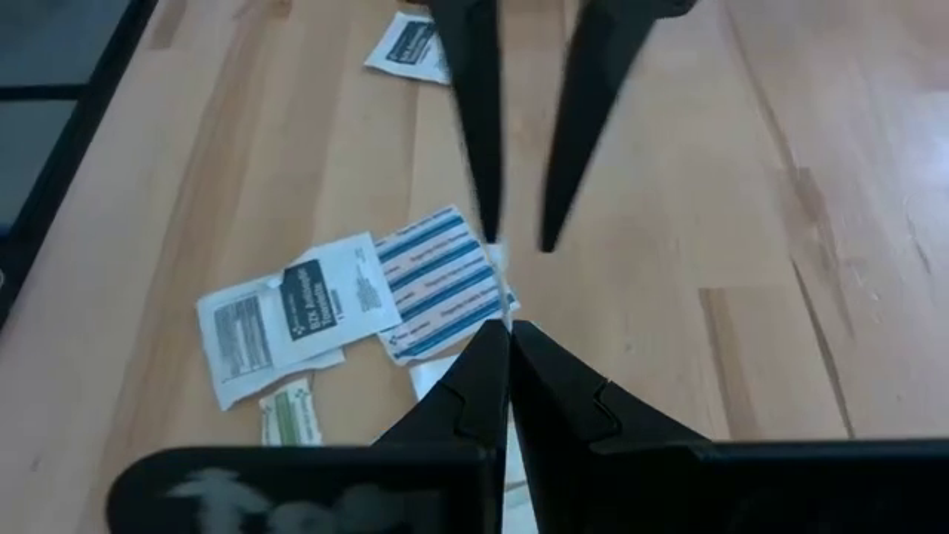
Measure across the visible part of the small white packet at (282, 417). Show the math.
Real size ≈ 2.1 cm
Opposite edges: (262, 422), (313, 411)
Size in the image = √((313 - 262)² + (422 - 411)²) = 52 px
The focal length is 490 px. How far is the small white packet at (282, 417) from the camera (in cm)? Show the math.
Distance = focal length · real size / size in the image = 490 · 2.1 / 52 = 19.8 cm
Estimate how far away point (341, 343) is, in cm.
20.5
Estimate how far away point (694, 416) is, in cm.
18.6
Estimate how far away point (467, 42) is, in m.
0.101
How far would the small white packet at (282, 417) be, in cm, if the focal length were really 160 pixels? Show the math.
Distance = focal length · real size / size in the image = 160 · 2.1 / 52 = 6.5 cm
